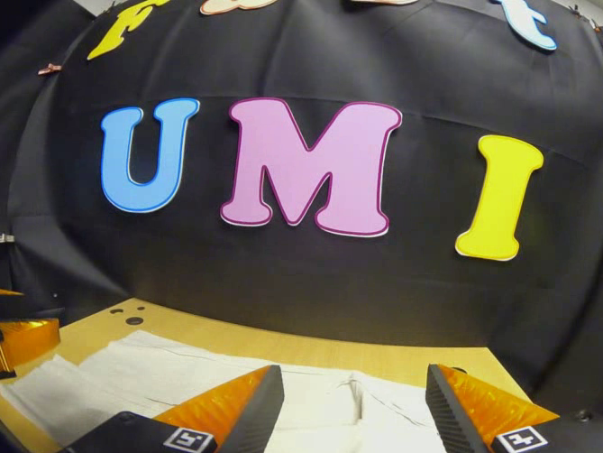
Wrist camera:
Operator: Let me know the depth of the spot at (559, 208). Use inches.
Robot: 18.1 inches
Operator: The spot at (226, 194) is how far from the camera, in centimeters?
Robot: 62.0 centimeters
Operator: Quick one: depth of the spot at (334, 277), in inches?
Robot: 24.3 inches
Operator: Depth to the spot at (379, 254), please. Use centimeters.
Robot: 58.2 centimeters
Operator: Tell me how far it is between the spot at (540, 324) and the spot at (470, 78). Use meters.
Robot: 0.733 meters
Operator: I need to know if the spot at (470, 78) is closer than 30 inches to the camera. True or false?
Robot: True
